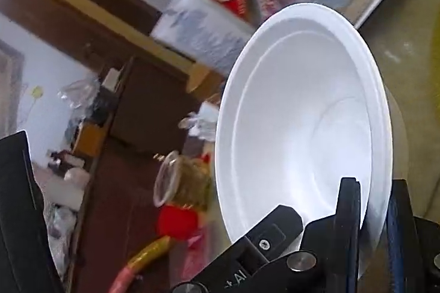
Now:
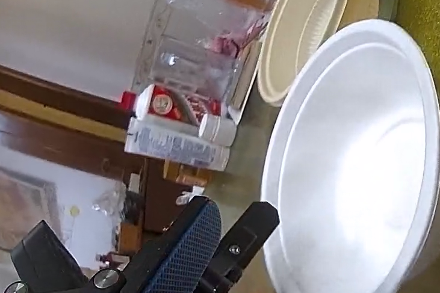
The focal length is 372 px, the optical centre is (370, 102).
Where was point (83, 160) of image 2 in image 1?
[63, 39]
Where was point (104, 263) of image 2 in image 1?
[54, 161]
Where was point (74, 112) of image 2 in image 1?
out of view
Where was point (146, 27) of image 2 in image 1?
out of view
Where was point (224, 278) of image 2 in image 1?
moved
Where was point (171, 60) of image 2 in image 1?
out of view
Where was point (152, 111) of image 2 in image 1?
out of view
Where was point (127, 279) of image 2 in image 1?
on the gripper
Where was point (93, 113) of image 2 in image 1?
out of view
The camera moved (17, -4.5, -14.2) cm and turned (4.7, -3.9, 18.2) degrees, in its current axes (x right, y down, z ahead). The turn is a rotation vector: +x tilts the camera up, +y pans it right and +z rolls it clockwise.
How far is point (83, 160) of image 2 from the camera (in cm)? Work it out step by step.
In image 1: (63, 39)
Lens distortion: too large to triangulate
Estimated depth ≈ 136.4 cm
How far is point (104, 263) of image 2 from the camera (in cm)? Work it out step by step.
In image 1: (54, 161)
Lens distortion: too large to triangulate
Estimated depth ≈ 109.2 cm
